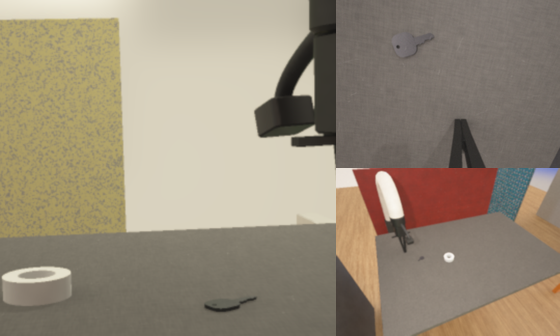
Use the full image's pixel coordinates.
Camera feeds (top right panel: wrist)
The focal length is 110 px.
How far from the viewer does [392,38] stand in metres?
0.125

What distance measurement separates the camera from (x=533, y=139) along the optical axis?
14.9cm

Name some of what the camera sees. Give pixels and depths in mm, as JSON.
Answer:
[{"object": "key", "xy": [408, 43], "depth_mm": 123}]

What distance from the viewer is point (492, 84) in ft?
0.438

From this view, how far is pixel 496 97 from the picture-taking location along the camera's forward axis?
0.137m

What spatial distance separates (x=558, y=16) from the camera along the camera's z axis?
11.5 centimetres

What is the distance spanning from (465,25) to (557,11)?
10.5 cm

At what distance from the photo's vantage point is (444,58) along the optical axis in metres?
0.128

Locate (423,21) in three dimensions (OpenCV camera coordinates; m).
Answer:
(-0.026, -0.068, 0.121)

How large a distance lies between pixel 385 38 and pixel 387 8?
1.21 inches

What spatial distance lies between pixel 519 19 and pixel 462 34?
2.63 inches

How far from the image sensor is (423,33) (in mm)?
123

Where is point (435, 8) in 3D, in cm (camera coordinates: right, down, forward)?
(-1.2, -8.0, 11.8)

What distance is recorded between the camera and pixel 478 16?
0.386ft
